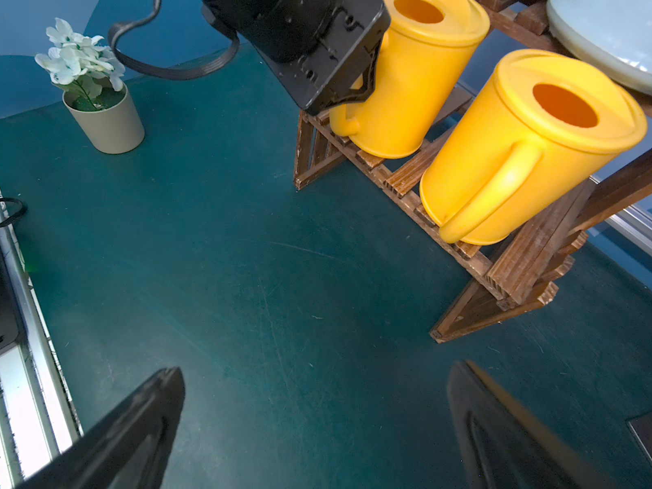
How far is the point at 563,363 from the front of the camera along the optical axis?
1.344ft

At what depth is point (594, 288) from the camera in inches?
18.84

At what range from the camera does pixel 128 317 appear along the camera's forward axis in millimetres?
318

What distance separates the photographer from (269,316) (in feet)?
1.165

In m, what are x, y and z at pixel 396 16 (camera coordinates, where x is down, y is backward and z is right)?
(-0.160, -0.205, 0.053)

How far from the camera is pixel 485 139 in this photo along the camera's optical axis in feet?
0.687

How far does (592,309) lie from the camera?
459mm

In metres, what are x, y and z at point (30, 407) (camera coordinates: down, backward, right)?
(0.156, -0.262, -0.303)

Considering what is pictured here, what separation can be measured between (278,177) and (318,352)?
266 millimetres

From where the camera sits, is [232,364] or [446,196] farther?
[232,364]

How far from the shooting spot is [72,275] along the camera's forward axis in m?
0.323

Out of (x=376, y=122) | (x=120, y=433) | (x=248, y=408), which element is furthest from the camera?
(x=248, y=408)

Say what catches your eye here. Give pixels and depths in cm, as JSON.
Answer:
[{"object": "small potted white flower", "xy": [98, 105], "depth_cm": 36.5}]

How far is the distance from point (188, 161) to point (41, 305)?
0.864ft

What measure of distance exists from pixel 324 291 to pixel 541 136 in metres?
0.275

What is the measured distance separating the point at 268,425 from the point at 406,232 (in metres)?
0.318

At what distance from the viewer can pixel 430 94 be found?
245 millimetres

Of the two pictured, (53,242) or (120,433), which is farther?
(53,242)
